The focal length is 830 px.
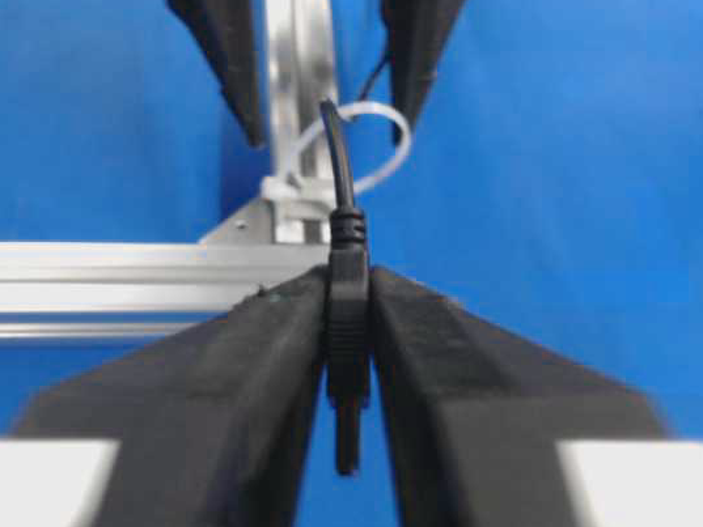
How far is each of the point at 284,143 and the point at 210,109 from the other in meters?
0.061

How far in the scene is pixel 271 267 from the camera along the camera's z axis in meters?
0.318

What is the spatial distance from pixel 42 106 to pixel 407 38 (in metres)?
0.188

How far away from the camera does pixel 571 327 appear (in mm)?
357

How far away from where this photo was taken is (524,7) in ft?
1.553

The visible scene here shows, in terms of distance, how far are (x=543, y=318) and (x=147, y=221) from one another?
174mm

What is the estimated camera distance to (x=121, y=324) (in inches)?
12.07

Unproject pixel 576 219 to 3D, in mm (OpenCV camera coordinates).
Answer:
(105, -21, 391)

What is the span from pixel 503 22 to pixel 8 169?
272mm

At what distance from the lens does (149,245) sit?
1.032ft

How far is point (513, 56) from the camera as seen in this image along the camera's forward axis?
1.471 ft

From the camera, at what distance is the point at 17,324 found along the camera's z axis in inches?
11.88

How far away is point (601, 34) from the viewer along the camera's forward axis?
0.469m

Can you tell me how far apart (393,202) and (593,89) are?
0.141 meters

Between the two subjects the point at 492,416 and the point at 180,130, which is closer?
the point at 492,416

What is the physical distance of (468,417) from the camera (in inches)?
2.79

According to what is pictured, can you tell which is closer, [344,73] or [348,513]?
[348,513]

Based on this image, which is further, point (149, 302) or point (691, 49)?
point (691, 49)

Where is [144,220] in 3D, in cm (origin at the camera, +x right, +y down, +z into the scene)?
(-8.8, -1.8, 35.5)

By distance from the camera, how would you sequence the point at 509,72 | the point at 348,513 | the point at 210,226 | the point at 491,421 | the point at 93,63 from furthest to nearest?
the point at 509,72 → the point at 93,63 → the point at 210,226 → the point at 348,513 → the point at 491,421

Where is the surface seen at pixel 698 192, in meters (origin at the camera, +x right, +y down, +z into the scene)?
(0.171, -0.035, 0.412)

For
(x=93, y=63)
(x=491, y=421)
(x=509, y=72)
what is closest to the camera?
(x=491, y=421)

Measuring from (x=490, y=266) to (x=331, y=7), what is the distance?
0.177 meters
